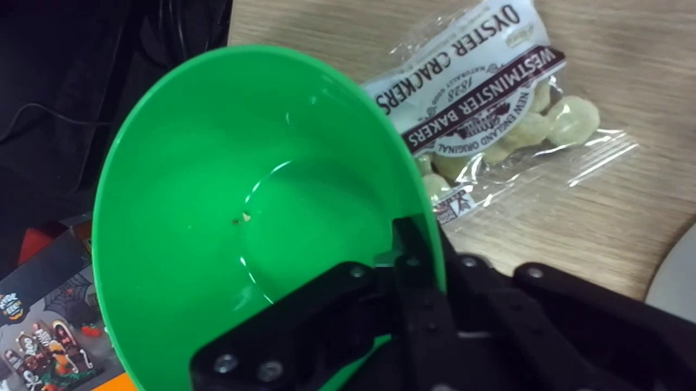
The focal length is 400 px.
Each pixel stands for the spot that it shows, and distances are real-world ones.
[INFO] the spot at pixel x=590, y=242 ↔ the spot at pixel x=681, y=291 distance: 0.04 m
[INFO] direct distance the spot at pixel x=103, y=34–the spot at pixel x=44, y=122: 0.08 m
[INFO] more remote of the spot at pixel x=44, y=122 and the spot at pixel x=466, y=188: the spot at pixel x=44, y=122
